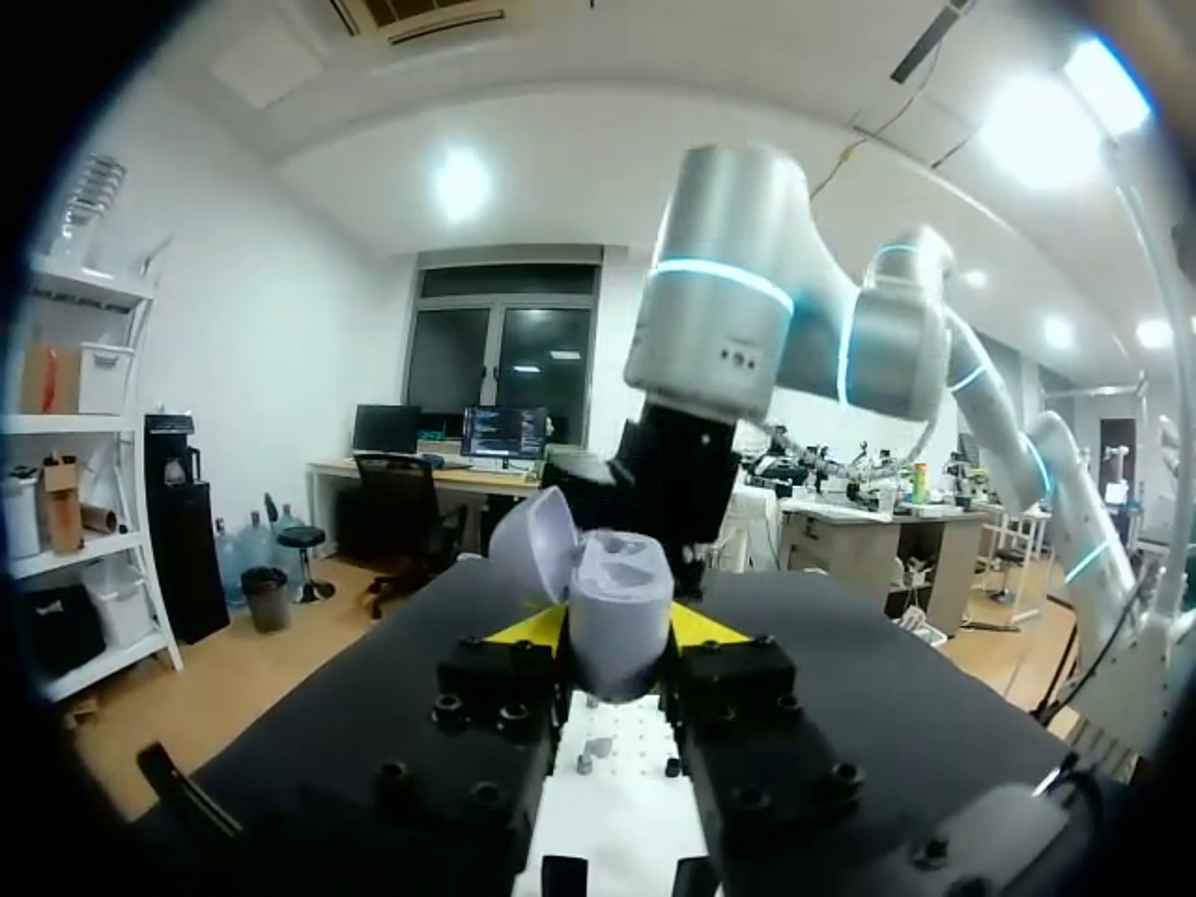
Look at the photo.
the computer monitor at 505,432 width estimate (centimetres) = 33.4
